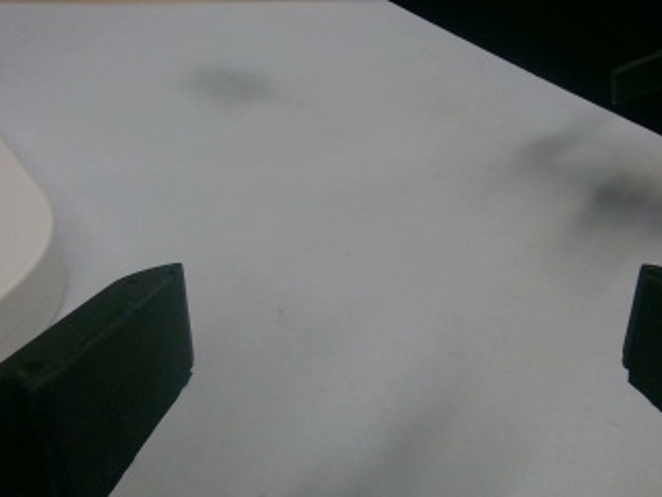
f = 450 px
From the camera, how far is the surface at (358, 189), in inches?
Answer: ~10.8 in.
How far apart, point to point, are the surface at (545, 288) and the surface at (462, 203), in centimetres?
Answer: ~7.6 cm.
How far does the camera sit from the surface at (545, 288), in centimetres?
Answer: ~24.3 cm.
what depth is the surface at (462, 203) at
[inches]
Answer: ~11.3 in.
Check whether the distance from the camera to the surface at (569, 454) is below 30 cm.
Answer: Yes.
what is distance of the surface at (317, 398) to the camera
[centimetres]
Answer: ~16.8 cm.
